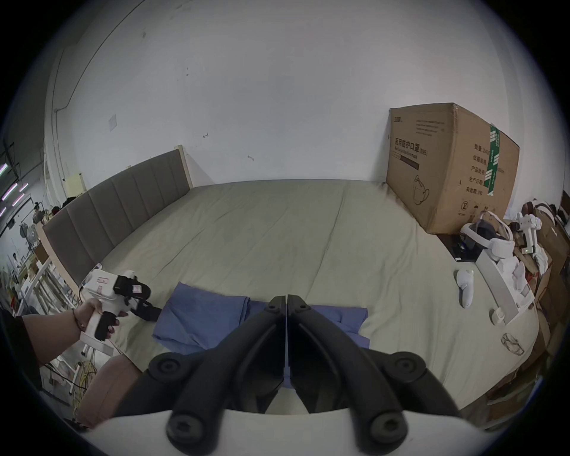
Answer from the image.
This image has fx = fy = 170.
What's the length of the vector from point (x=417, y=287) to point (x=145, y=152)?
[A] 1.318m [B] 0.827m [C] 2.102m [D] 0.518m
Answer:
C
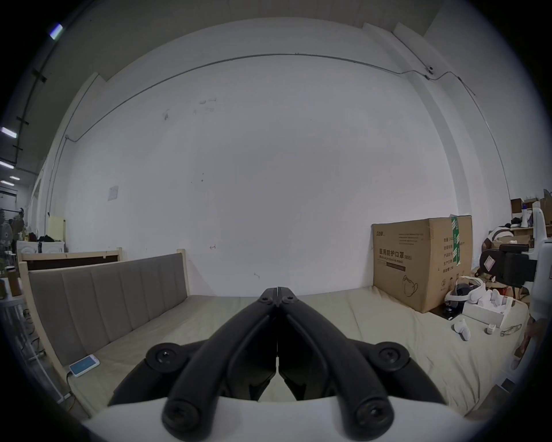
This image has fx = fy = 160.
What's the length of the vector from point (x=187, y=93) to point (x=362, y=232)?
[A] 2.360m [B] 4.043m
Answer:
A
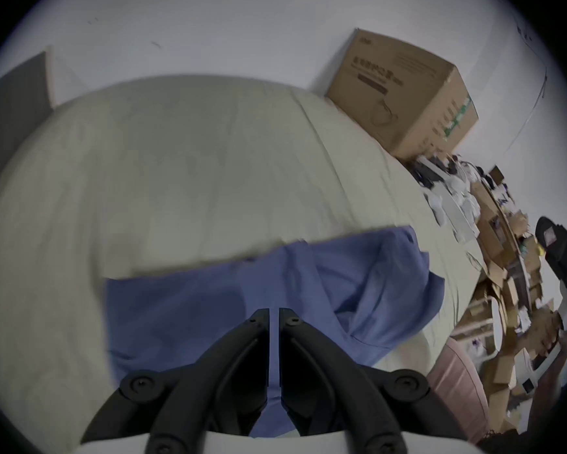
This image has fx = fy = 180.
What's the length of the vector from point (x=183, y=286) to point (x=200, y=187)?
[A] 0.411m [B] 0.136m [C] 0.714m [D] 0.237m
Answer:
B
